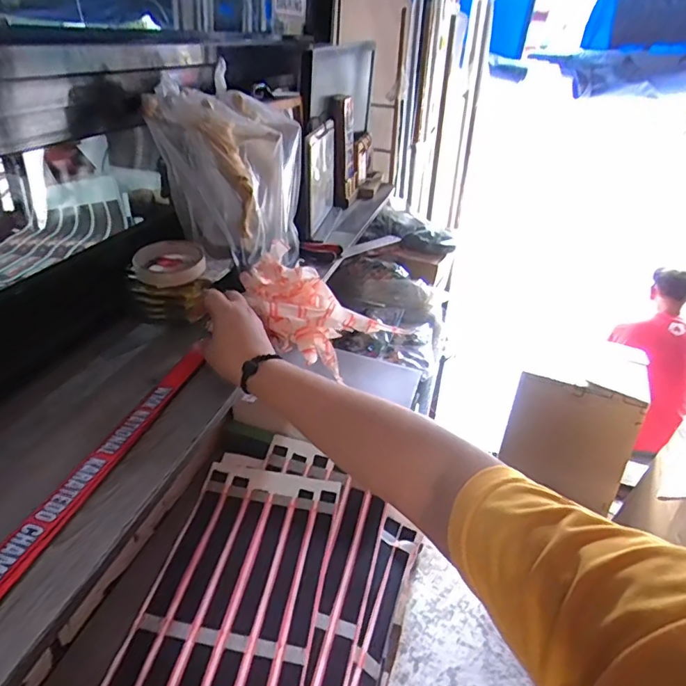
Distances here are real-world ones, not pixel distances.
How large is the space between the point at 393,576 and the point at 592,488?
1.39 metres

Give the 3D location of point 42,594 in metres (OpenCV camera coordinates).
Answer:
(-0.205, 0.172, 0.350)

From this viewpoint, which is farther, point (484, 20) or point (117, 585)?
point (484, 20)

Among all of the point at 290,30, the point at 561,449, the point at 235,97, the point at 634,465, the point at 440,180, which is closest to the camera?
the point at 235,97

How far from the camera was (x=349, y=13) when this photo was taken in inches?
69.09

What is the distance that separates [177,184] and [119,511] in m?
0.48

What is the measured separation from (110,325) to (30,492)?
0.32 meters

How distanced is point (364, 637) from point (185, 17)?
63.48 inches

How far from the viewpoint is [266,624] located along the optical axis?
624 mm

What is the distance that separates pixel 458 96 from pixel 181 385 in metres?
1.36

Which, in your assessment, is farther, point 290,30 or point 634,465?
point 634,465

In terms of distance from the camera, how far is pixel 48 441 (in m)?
0.47

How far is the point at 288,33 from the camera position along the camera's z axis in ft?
4.61

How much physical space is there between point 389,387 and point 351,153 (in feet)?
1.94

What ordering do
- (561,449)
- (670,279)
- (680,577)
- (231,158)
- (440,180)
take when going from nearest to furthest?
(680,577)
(231,158)
(440,180)
(561,449)
(670,279)

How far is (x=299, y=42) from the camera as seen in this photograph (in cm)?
140.3

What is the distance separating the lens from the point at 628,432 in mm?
1595

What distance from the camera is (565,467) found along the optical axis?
71.24 inches

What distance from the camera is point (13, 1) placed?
5.138ft

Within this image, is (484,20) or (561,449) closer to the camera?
(484,20)

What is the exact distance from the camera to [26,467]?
449 mm

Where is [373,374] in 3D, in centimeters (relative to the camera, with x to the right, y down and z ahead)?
(5.8, 5.9, 96.1)

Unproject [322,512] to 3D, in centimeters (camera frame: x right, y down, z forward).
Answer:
(-3.1, 25.4, 76.7)
